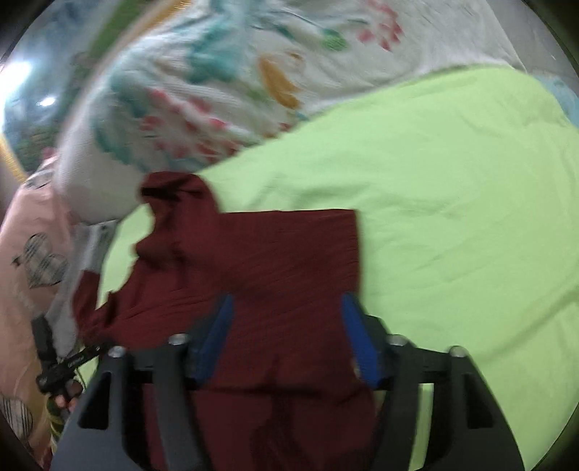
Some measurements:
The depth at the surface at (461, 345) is 4.2 in.
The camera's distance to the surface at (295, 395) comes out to 5.6 in.
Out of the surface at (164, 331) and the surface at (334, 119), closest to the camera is the surface at (164, 331).
